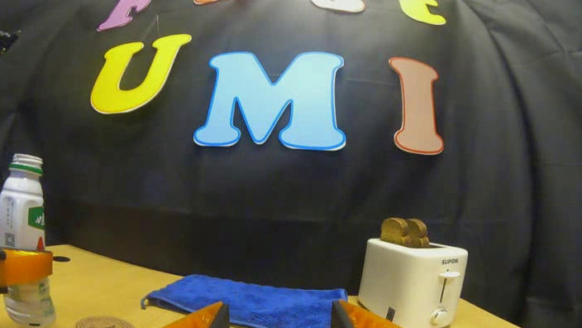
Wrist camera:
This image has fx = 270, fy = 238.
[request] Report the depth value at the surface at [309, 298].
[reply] 40.3cm
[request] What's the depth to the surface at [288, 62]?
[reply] 66.4cm
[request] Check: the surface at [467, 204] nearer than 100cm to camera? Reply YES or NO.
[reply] YES
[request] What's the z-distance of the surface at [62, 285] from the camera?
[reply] 31.2cm
